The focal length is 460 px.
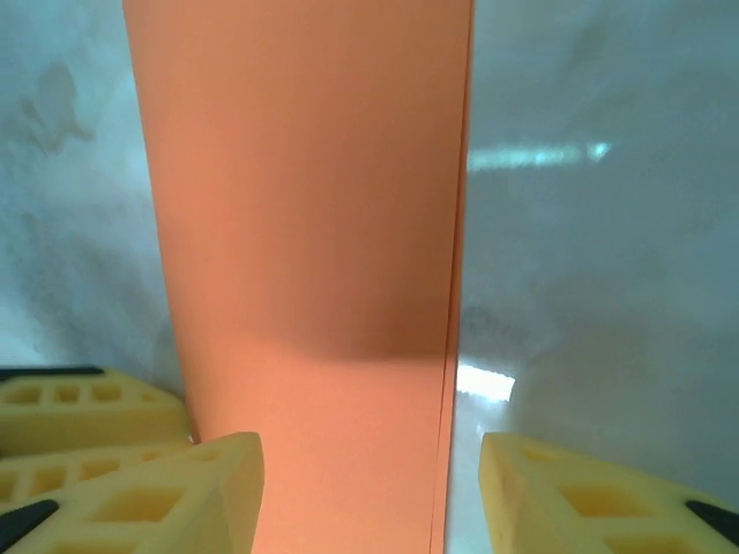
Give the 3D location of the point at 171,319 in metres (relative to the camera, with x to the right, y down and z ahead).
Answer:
(-0.067, 0.012, 0.152)

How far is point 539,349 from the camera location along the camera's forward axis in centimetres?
8.9

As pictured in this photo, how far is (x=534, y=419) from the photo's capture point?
9.4 centimetres

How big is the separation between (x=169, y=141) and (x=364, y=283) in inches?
2.82

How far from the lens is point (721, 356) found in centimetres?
7.4

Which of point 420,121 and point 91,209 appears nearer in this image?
point 420,121

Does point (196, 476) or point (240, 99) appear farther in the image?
point (240, 99)

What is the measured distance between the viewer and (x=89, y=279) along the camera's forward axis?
0.570ft

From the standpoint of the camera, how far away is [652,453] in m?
0.08

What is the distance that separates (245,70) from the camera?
10.7 cm

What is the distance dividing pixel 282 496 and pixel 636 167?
13.6cm

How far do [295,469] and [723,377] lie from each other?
4.44 inches

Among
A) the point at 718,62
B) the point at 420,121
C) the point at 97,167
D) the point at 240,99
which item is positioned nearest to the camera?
the point at 718,62

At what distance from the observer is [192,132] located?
122mm

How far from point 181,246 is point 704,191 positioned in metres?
0.13

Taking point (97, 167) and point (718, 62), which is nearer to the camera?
point (718, 62)

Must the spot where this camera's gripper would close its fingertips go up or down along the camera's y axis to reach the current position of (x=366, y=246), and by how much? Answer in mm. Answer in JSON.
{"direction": "up", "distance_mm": 43}

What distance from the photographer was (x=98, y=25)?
13.0 centimetres

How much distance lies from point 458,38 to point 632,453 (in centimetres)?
8.4

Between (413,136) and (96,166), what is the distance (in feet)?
0.38

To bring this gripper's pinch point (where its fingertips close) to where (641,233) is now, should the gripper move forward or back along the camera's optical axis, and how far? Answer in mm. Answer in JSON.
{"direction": "back", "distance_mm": 18}

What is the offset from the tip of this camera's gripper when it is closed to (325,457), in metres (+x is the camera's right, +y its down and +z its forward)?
(-0.014, 0.016, 0.038)

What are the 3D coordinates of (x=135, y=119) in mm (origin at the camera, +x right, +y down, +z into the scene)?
(-69, -48, 133)

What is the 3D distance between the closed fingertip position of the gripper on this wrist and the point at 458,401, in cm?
2.3

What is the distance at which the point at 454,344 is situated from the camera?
3.90 inches

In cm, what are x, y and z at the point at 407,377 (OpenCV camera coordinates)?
(0.9, 2.3, 10.8)

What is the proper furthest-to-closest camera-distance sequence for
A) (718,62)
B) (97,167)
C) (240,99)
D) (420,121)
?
(97,167) > (240,99) > (420,121) > (718,62)
